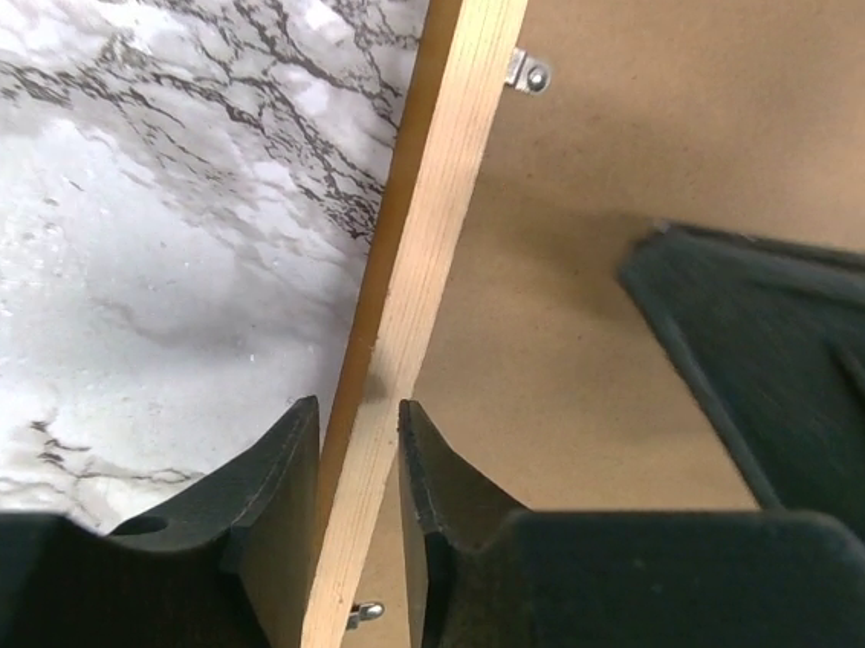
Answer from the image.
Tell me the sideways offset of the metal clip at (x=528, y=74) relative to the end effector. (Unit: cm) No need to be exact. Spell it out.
four centimetres to the right
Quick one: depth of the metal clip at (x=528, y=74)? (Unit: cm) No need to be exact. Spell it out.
fifteen centimetres
